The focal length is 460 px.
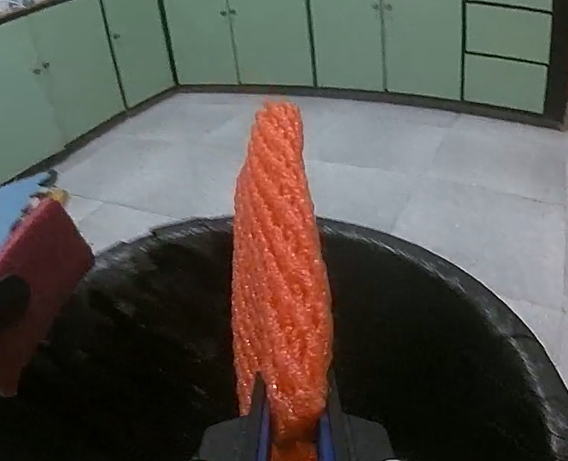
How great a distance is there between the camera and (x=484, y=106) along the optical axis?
1.871m

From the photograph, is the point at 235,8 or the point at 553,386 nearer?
the point at 553,386

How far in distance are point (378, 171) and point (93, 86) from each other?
1.545 m

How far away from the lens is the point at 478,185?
55.17 inches

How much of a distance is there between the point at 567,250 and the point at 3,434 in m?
1.278

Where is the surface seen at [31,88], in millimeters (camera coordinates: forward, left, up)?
(1833, 1169, 682)

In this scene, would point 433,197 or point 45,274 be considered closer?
point 45,274

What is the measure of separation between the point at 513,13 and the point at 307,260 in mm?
1955

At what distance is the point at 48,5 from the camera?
5.848ft

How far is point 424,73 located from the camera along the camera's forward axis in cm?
193.5

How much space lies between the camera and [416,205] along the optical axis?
1331mm

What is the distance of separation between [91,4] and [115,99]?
21.81 inches

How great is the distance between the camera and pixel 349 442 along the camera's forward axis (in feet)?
0.277

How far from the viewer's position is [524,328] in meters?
0.235

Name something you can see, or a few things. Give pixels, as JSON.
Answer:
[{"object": "orange foam net sleeve", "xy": [282, 282]}]

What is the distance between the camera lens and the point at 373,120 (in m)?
1.932

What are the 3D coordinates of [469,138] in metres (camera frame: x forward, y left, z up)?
(1.705, -0.735, 0.379)

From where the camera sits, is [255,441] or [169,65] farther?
[169,65]
